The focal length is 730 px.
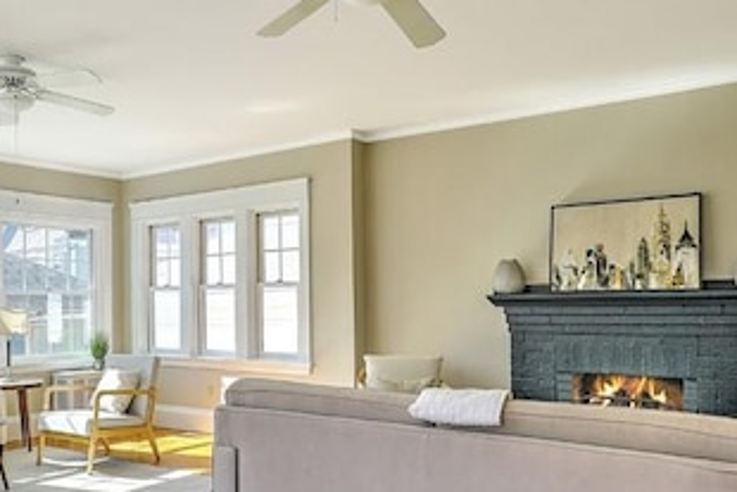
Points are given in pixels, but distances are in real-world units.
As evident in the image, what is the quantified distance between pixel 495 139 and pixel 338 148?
4.41ft

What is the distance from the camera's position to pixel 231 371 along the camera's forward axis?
275 inches

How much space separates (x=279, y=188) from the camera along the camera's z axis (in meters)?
6.80

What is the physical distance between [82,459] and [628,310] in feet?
14.4

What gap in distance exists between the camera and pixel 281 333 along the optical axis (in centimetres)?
687

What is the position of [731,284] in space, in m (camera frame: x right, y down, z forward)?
(2.35, 0.27, 5.19)

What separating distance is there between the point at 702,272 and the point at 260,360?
3.74 meters

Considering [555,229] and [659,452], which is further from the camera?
[555,229]

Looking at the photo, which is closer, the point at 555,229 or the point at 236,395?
the point at 236,395

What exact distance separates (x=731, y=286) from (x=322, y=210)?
3176 millimetres

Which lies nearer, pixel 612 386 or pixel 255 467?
pixel 255 467

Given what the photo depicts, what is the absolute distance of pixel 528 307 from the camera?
5731 mm

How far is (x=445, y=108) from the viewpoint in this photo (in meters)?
5.87

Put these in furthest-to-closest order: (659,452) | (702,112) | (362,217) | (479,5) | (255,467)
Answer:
(362,217) > (702,112) > (479,5) > (255,467) > (659,452)

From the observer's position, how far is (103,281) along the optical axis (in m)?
7.65

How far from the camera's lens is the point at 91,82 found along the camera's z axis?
170 inches

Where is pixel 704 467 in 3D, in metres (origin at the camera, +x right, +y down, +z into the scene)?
(0.95, 0.64, 2.20)

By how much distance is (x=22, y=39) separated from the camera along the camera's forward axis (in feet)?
12.6

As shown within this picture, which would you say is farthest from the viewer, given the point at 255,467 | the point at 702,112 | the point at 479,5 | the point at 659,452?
the point at 702,112

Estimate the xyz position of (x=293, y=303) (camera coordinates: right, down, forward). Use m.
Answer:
(-0.73, 0.55, 6.81)

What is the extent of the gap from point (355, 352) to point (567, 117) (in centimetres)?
251

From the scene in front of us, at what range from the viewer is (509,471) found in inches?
97.5

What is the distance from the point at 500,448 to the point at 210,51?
2.88 meters
